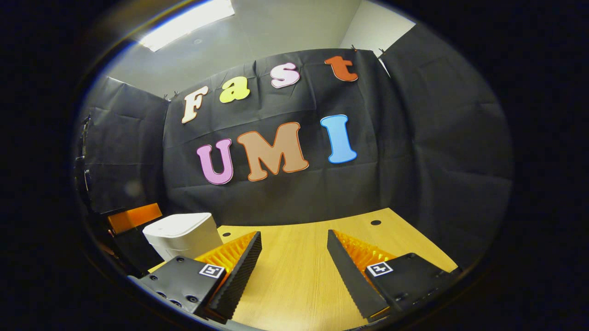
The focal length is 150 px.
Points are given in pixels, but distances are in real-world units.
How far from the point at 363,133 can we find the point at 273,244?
789 mm

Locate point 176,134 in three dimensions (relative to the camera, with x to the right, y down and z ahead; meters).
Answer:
(-0.934, -0.422, 0.904)

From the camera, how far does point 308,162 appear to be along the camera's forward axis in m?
0.78

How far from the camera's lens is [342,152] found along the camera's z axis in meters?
0.74

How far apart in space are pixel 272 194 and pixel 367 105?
80.1cm

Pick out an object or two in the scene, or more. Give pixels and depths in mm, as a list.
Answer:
- counter (299, 248): 581 mm

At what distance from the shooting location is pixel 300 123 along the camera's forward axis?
0.76 metres

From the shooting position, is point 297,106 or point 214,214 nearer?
point 297,106

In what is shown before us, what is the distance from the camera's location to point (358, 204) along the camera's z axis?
76.9 cm

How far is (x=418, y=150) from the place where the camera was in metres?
0.64

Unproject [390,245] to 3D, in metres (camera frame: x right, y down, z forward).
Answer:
(0.378, 0.281, 0.427)

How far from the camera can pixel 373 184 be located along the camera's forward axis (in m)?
0.74

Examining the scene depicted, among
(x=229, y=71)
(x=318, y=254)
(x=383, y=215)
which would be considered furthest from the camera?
(x=229, y=71)

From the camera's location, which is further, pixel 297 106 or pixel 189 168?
pixel 189 168

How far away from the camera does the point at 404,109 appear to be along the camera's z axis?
2.113ft

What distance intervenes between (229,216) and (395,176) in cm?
105.6

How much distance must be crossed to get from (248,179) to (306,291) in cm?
69.8

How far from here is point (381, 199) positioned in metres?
0.74
